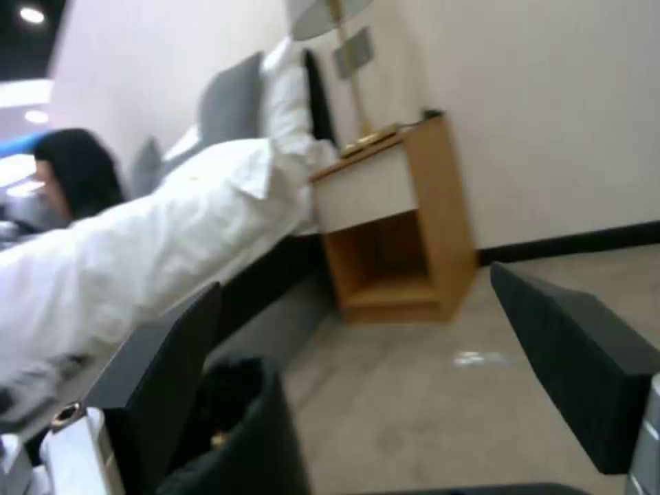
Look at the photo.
pixel 285,206 camera range: 108.8 cm.
depth at pixel 366,43: 127.4 cm.
estimated depth of pixel 172,78: 210.2 cm.
depth to pixel 493,161: 110.5 cm.
camera range to pixel 61,303: 68.1 cm.
pixel 403,210 observed depth: 97.8 cm.
